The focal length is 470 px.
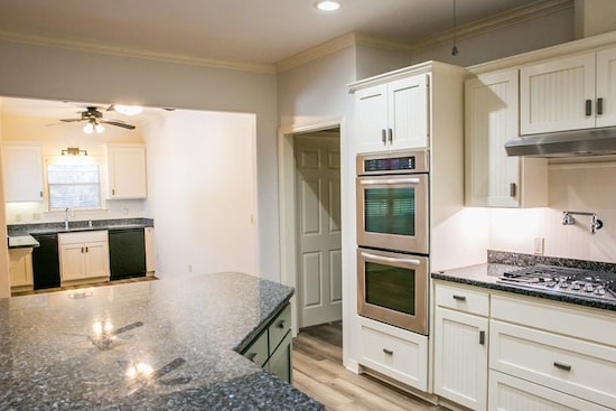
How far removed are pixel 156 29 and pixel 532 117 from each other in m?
2.64

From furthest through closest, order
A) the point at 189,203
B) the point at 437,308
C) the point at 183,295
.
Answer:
the point at 189,203 → the point at 437,308 → the point at 183,295

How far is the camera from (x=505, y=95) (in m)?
2.86

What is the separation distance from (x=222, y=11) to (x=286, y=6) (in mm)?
430

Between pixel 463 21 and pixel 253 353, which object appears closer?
pixel 253 353

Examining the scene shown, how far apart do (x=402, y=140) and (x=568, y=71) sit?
1.04m

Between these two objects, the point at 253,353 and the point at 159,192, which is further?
the point at 159,192

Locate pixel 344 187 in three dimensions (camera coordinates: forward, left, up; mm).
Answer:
(3781, -293, 143)

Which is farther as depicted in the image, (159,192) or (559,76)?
(159,192)

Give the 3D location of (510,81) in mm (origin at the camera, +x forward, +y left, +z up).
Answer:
(2829, -1221, 750)

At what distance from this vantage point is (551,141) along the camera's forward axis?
2481mm

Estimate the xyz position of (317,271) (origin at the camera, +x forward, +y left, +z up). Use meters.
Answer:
(4.97, -0.10, -0.70)

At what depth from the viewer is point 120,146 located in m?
7.98

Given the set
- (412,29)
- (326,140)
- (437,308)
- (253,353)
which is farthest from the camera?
(326,140)

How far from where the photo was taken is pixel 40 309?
2.24m

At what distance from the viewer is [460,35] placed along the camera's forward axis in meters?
3.57

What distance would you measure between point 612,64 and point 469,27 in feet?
4.24

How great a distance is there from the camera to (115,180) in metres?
7.96

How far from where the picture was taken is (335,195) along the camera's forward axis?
5.14 m

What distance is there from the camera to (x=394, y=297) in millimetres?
3284

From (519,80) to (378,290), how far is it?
66.0 inches

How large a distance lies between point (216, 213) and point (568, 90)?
165 inches

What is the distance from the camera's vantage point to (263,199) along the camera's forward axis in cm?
461
